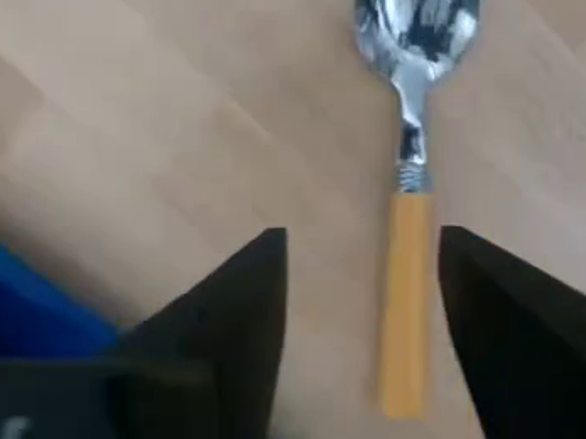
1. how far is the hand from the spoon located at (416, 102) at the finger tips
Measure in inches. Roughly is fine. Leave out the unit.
4
